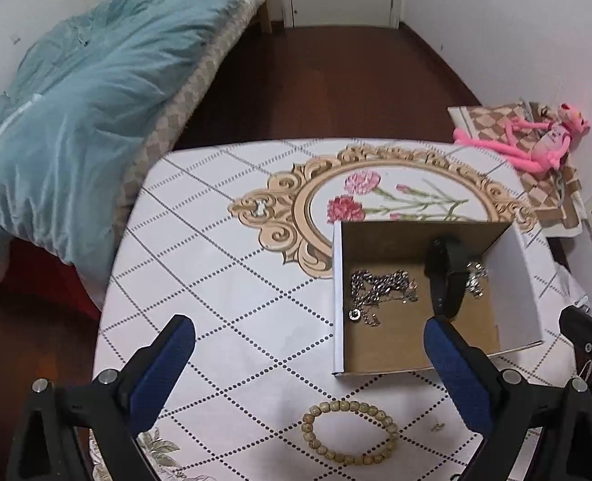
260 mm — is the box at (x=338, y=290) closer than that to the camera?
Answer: Yes.
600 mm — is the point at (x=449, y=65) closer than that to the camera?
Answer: No.
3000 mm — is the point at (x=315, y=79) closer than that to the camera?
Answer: Yes.
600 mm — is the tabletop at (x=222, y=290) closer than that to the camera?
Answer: Yes.
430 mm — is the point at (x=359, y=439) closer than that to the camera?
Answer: Yes.
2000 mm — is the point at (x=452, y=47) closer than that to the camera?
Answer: Yes.
